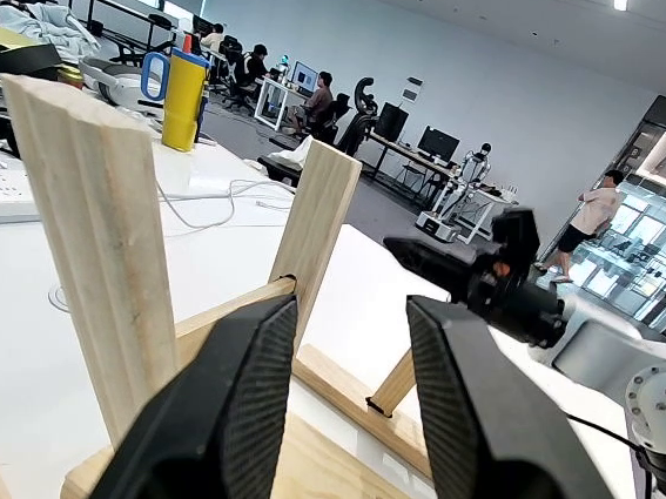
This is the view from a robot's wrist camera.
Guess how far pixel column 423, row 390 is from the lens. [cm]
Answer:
8.2cm
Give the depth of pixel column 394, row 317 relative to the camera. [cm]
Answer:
57.0cm
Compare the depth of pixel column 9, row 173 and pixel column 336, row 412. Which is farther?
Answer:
Pixel column 9, row 173
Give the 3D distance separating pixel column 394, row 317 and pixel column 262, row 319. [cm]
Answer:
51.6cm
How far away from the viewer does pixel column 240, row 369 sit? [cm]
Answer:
6.4cm
